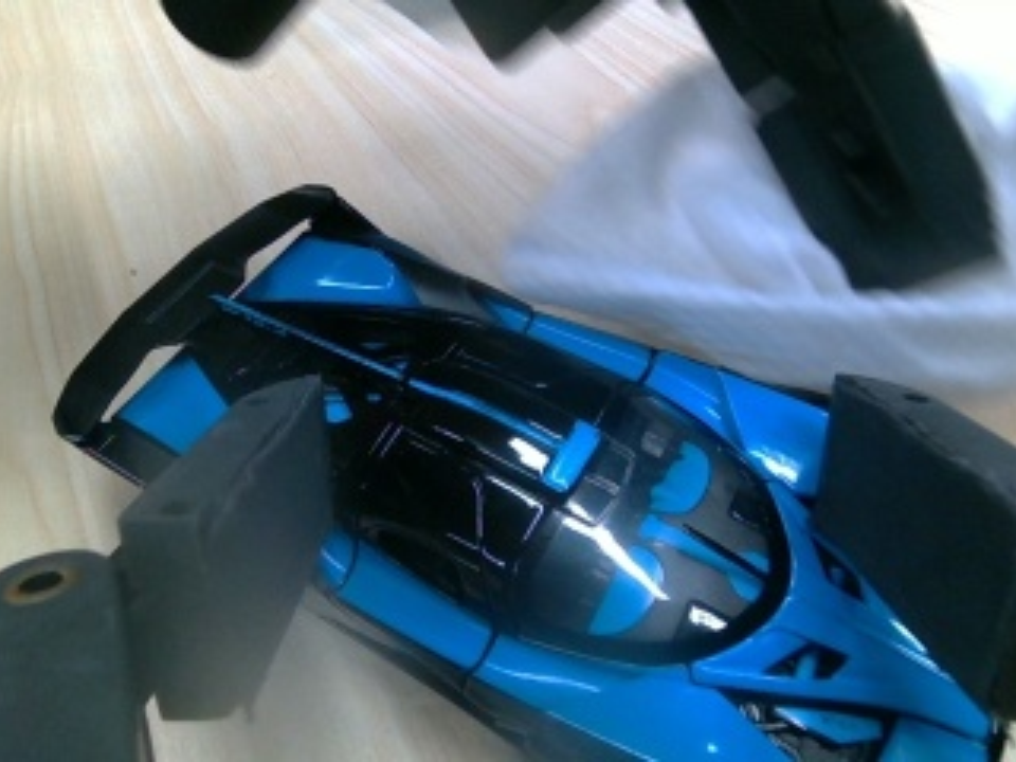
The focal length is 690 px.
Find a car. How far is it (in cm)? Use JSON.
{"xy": [576, 560], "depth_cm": 9.5}
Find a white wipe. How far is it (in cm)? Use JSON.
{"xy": [665, 246], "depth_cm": 12.3}
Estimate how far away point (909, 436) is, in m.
0.073
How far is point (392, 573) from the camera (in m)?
0.100
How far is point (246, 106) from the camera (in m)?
0.235
